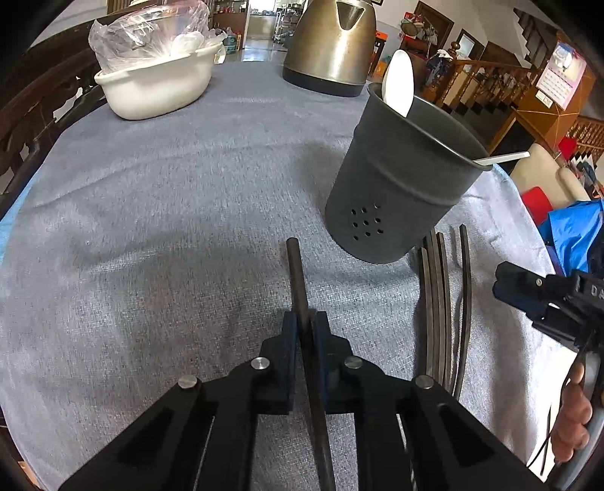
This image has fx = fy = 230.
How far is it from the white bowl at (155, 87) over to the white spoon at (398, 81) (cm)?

~25.5cm

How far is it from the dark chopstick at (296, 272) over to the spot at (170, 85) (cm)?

~26.4cm

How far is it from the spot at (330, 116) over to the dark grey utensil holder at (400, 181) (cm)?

~23.2cm

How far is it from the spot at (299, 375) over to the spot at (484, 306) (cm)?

~18.3cm

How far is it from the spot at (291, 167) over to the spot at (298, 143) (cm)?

~4.4cm

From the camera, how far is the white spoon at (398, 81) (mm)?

~90mm

